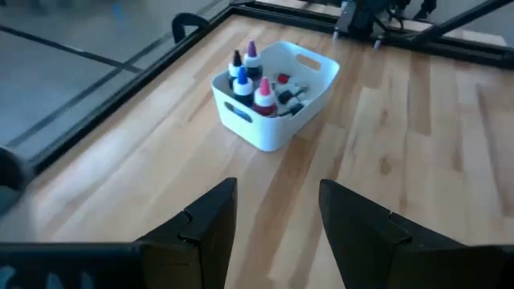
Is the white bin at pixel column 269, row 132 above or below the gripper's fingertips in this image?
The white bin at pixel column 269, row 132 appears above the gripper's fingertips in the image.
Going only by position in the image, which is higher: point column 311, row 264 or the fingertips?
In the image, the fingertips appear higher than point column 311, row 264.
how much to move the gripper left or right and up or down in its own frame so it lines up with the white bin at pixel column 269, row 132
The gripper should go 1 cm right and 6 cm down.
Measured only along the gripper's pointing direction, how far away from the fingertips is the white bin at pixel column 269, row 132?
Around 29 cm forward.
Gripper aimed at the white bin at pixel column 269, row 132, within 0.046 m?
no
